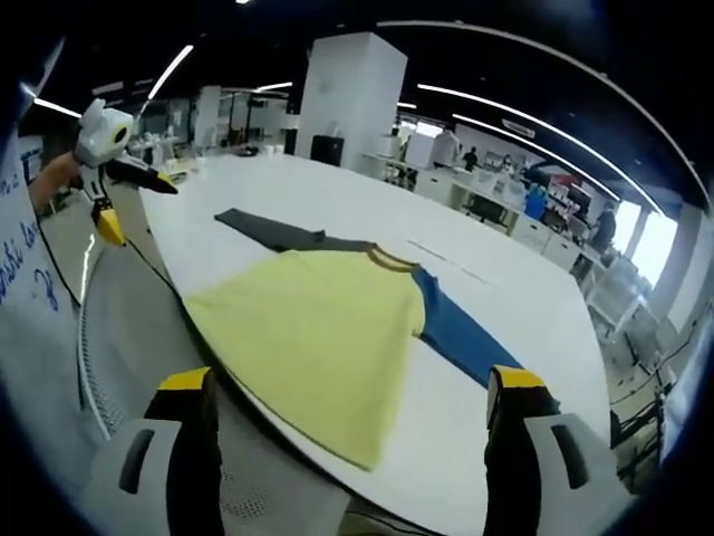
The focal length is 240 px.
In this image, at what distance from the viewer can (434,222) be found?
87.2cm

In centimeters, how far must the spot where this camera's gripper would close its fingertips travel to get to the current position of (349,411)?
16.7

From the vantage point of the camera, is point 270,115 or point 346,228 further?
point 270,115

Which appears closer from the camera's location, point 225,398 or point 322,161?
point 225,398

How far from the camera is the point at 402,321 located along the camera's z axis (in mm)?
386

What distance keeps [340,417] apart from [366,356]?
10.1 cm

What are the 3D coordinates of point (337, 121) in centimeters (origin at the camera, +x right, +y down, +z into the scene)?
(-19.7, -196.4, 270.0)

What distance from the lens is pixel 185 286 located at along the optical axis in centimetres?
36.0

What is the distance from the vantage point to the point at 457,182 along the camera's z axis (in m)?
2.198

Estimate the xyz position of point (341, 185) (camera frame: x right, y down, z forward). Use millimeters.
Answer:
(-49, -393, 1070)

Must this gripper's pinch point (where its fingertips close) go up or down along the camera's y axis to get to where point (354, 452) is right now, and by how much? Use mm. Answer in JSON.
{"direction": "down", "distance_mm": 147}

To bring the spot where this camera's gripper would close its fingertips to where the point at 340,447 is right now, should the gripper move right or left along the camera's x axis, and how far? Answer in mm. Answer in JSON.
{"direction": "left", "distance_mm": 24}

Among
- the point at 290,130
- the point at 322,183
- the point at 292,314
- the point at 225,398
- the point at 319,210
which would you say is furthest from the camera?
the point at 290,130

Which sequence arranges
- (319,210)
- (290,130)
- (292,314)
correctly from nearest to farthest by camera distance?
(292,314)
(319,210)
(290,130)

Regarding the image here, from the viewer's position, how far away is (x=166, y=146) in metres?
3.578

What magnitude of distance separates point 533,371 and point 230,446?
50.7 cm

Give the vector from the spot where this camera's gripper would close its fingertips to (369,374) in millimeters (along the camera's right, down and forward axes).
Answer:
(12, 87, 168)

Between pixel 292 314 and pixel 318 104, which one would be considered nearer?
pixel 292 314

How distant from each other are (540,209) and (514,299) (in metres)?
2.087

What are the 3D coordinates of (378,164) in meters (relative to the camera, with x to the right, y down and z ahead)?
(0.401, -1.579, 3.324)

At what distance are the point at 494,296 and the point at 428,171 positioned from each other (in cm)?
218.8

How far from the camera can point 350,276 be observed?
47.6cm

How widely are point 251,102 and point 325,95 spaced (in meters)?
3.936

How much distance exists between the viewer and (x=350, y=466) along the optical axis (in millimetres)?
189

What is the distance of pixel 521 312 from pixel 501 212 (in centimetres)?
298.8

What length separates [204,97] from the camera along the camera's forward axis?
3921 mm

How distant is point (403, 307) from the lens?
0.416m
